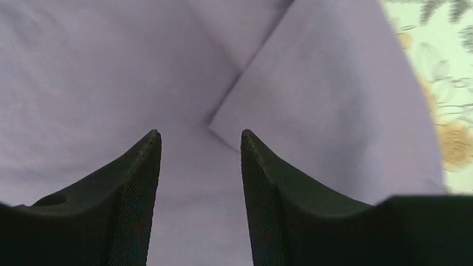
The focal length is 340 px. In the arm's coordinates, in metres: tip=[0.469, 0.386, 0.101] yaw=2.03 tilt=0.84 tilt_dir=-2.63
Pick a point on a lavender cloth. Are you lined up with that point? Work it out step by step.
Lavender cloth: pixel (166, 25)
Spot straight below the gripper: (208, 117)
Offset right in the image: about -0.028 m
Offset up in the image: about 0.061 m
Image right, in the arm's axes = (cos(yaw), sin(yaw)) = (cos(2.03), sin(2.03)) = (-0.443, 0.896)
Image up, in the arm's axes = (-sin(yaw), cos(yaw)) = (-0.896, -0.443)
Move = offset right * image right + offset up * image up = -0.028 * (-0.443, 0.896) + 0.061 * (-0.896, -0.443) = (-0.042, -0.052) m
Goal = tip + move = (0.469, 0.386) + (-0.042, -0.052) = (0.427, 0.334) m
Length of the move = sqrt((-0.042)^2 + (-0.052)^2) = 0.067 m
Lined up (within 0.02 m)? 0.067 >= 0.02, so no
